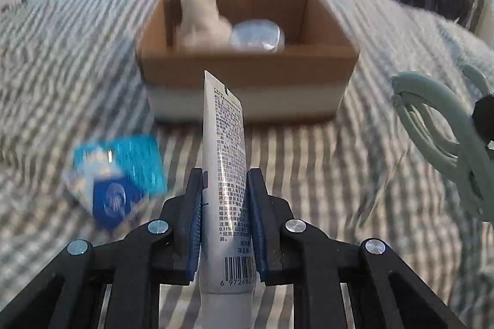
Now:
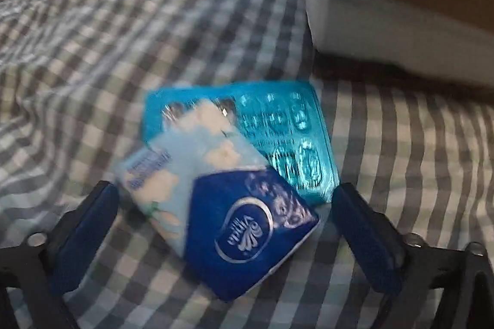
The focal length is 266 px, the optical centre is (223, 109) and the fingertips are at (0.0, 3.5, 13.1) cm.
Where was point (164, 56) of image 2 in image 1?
[81, 128]
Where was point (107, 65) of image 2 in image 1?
[54, 134]
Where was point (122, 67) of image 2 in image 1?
[61, 135]
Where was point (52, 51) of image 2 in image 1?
[21, 125]
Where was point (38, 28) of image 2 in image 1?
[4, 105]
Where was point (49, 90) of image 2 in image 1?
[23, 147]
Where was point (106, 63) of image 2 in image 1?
[53, 132]
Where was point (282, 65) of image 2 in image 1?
[141, 126]
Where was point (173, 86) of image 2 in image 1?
[86, 143]
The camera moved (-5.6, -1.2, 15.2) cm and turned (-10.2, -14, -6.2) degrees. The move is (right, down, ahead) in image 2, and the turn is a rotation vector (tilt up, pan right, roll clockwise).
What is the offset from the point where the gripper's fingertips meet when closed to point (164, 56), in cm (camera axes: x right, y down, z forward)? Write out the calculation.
Match in image 1: (81, 128)
Lens distortion: too large to triangulate
Depth by eye ≈ 15.4 cm
Right of the camera ≈ -3.6 cm
Down from the camera ≈ -3.2 cm
From the fingertips = (right, down, depth) - fingertips = (-3.6, -3.2, 15.4) - (0.0, 3.5, 13.1) = (-3.6, -6.7, 2.3) cm
Between the fingers? no
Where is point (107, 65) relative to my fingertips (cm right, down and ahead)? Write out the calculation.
Match in image 1: (54, 134)
Lens distortion: too large to triangulate
Depth by eye ≈ 15.0 cm
Right of the camera ≈ -7.1 cm
Down from the camera ≈ -2.7 cm
From the fingertips = (right, down, depth) - fingertips = (-7.1, -2.7, 15.0) - (0.0, 3.5, 13.1) = (-7.1, -6.2, 1.9) cm
Between the fingers? no
